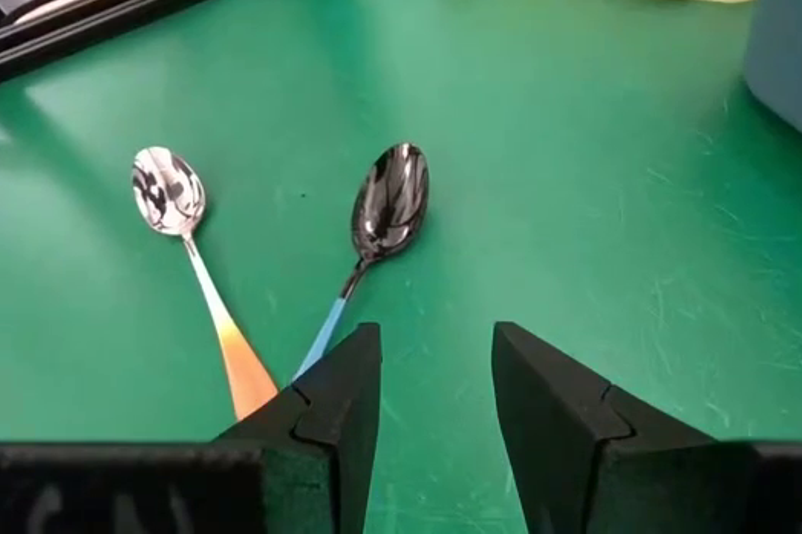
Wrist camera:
1. If the teal-handled spoon at (x=374, y=228) were nudged slightly to the right in the image, would the gap between it and the orange-handled spoon at (x=202, y=274) in the photo shrink?
no
2. After a horizontal mirror of the image, is the orange-handled spoon at (x=202, y=274) found to the left or right of the teal-handled spoon at (x=374, y=228)?
right
